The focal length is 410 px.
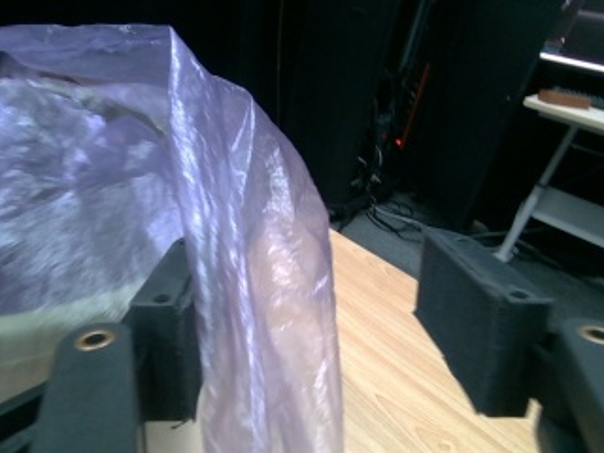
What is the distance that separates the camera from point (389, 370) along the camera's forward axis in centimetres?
37.4

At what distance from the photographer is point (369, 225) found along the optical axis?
1953mm

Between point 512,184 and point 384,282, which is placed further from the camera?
point 512,184

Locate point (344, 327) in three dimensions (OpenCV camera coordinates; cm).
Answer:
(4.1, 10.0, 40.9)

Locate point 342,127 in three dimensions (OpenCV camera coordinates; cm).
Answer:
(15.7, -38.9, 162.3)

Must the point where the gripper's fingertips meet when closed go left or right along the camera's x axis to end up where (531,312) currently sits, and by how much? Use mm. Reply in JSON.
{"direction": "right", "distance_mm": 34}

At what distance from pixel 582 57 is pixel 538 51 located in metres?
0.262

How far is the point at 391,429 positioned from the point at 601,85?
66.18 inches

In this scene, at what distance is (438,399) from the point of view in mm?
358

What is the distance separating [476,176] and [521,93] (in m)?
0.347

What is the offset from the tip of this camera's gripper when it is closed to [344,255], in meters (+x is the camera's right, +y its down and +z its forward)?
(0.049, 0.030, 0.405)

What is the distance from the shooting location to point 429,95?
1.926 meters

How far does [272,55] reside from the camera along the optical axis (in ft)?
5.033

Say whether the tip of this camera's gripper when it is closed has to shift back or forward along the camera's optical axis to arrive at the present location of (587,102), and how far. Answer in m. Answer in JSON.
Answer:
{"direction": "forward", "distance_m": 1.226}

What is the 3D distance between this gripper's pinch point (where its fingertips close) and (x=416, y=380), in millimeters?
305

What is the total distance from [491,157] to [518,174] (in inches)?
10.65

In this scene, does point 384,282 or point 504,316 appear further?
point 384,282

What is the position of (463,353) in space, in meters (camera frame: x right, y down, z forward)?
(0.031, 0.025, 0.081)

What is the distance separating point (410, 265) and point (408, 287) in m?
1.299

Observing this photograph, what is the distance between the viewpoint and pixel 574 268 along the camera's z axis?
1919 millimetres

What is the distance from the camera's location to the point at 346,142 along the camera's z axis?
1.641m

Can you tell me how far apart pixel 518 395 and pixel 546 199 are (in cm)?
194.4

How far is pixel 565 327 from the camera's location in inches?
2.58

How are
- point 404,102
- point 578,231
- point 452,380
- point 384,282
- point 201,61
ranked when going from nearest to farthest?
point 452,380 → point 384,282 → point 201,61 → point 578,231 → point 404,102

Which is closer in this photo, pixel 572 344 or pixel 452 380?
pixel 572 344

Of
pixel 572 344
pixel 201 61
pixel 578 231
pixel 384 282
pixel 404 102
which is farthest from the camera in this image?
pixel 404 102

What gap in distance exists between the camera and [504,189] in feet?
6.000
